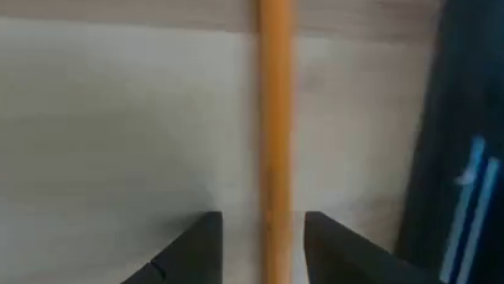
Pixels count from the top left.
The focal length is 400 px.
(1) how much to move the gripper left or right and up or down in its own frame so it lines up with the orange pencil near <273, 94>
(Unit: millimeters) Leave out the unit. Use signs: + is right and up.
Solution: [2, 34]
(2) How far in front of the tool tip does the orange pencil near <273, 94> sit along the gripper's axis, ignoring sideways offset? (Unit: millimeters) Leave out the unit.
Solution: 12
